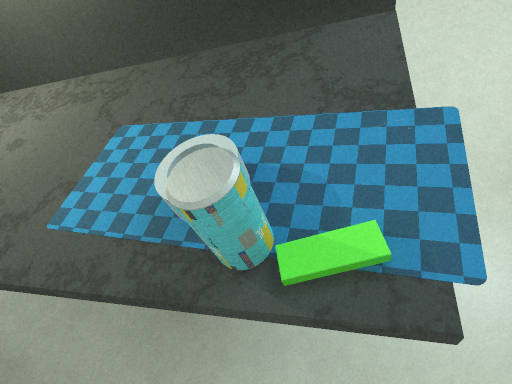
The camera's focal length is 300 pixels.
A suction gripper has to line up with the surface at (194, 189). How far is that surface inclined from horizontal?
around 0°

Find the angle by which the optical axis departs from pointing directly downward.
around 42°

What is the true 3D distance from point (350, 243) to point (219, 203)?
around 0.14 m

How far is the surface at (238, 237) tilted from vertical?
around 0°

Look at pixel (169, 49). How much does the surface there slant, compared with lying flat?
around 90°

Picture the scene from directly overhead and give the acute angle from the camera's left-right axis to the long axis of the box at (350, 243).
around 7°

